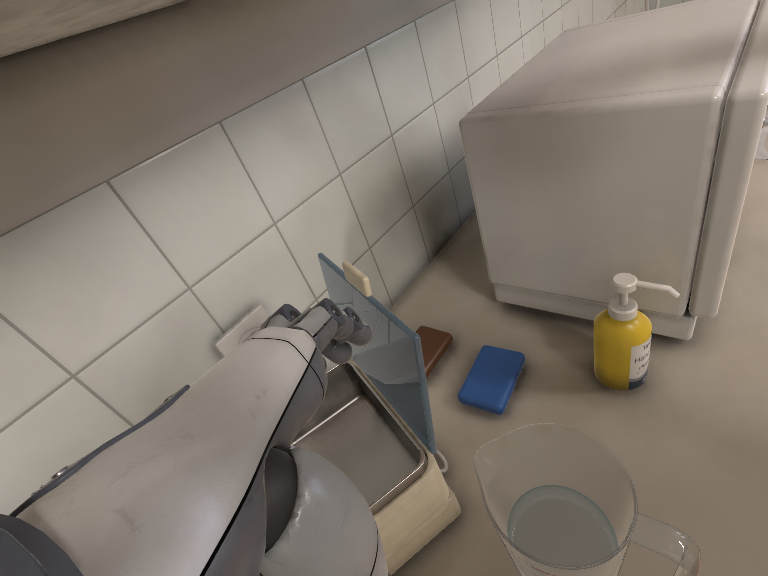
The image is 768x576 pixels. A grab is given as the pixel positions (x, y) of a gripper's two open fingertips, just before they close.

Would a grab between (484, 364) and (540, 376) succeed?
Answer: No

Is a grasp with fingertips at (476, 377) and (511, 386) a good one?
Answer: No

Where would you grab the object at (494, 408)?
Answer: [[465, 374], [523, 389]]

